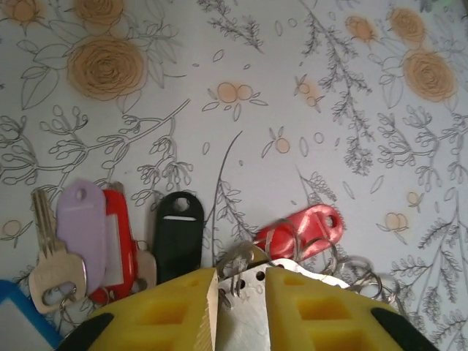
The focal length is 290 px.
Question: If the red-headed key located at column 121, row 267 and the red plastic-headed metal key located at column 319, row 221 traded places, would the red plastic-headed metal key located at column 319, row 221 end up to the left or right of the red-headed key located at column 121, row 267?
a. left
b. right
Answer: a.

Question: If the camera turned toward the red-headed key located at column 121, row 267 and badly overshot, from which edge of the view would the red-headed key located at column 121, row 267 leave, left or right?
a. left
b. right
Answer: b.

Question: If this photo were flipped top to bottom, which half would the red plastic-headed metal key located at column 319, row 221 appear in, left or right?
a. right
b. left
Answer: a.

